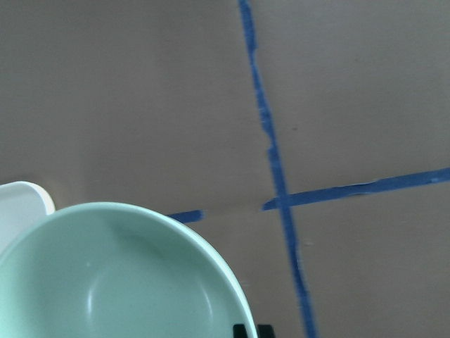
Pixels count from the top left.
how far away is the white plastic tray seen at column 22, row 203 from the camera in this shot 0.331 metres
